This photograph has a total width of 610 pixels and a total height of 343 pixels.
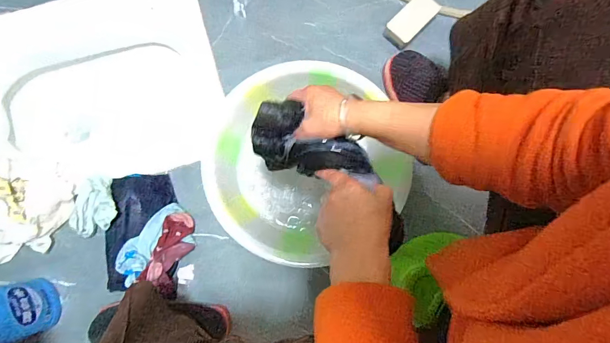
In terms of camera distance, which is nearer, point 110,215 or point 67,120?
point 110,215

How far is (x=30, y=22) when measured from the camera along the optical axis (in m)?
0.76

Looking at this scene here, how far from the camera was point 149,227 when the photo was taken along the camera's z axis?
2.216 feet

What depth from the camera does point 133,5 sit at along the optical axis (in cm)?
77.7

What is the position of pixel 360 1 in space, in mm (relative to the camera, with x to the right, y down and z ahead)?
(125, -385, 788)

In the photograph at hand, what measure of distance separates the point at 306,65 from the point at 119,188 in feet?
1.42

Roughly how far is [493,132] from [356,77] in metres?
0.35

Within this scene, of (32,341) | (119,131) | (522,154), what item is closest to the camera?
(522,154)

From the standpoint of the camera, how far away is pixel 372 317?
29.7cm

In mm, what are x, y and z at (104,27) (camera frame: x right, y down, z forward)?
(-459, -330, 791)

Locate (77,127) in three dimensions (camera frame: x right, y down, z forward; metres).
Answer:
(-0.586, -0.114, 0.899)

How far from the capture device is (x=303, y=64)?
63.9 cm

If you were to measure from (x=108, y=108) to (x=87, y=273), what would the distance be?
1.405ft

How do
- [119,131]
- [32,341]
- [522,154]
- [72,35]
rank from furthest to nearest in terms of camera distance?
[119,131] > [72,35] > [32,341] > [522,154]

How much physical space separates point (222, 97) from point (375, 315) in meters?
0.56

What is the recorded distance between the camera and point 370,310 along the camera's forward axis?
0.30m

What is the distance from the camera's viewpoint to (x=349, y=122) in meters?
0.43

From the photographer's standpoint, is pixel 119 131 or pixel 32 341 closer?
pixel 32 341

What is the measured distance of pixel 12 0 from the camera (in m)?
0.80

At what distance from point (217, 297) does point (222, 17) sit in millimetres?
588

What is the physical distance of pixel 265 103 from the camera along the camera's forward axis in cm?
45.8

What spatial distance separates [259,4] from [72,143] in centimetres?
58.2
